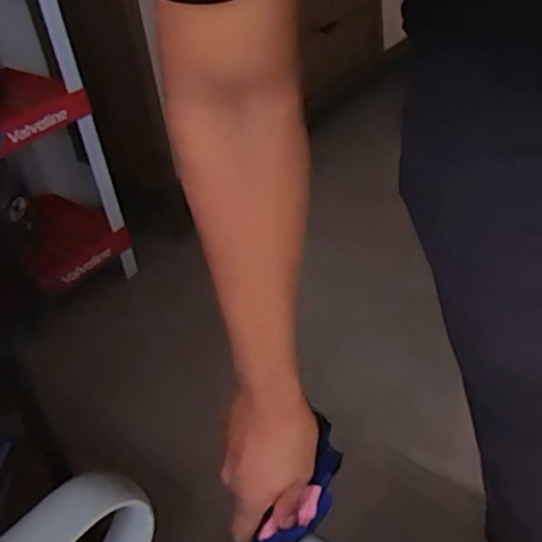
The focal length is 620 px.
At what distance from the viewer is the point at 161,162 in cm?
149.1

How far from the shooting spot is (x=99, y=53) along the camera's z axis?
1261mm

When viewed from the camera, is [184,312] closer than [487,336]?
No

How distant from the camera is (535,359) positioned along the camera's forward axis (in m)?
0.574

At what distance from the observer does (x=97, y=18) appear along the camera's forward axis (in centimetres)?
123.4

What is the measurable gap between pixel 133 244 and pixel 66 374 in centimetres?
34.6

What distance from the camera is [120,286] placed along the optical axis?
4.800 feet

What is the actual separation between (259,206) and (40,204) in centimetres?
124.1

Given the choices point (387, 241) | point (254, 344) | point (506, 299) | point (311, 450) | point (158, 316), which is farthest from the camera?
point (158, 316)

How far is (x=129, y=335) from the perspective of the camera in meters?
1.421

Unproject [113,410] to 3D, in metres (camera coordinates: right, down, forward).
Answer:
(-0.318, 0.277, 1.325)

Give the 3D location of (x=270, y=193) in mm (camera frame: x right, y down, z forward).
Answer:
(0, -53, 407)

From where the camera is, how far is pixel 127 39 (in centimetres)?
130.3

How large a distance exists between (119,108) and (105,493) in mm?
1050

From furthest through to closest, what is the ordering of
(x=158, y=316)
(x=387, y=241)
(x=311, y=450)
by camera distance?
(x=158, y=316) > (x=387, y=241) > (x=311, y=450)

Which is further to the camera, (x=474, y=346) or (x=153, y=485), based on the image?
(x=153, y=485)

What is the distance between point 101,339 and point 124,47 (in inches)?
24.95

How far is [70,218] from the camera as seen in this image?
1574 millimetres

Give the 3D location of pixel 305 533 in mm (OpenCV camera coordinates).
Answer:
(30, 217, 552)

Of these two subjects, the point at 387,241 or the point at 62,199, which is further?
the point at 62,199

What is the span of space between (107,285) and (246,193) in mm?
1109

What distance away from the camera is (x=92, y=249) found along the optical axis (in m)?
1.480

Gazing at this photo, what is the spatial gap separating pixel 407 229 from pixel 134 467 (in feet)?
2.382
